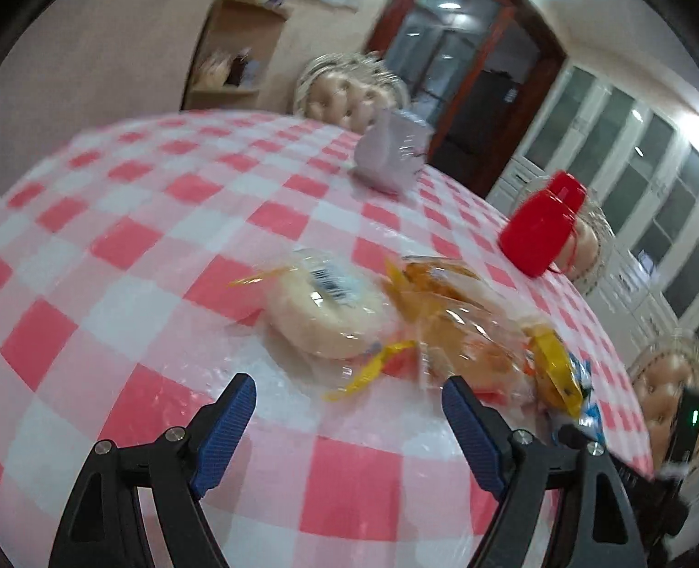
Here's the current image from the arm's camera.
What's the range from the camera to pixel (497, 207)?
1916 millimeters
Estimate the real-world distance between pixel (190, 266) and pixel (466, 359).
202 millimeters
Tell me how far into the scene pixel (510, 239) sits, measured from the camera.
489 millimeters
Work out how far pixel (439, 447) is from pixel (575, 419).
149 millimeters
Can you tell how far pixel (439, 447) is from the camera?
150 millimeters
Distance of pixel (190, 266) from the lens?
182 millimeters
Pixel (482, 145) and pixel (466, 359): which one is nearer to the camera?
Pixel (466, 359)
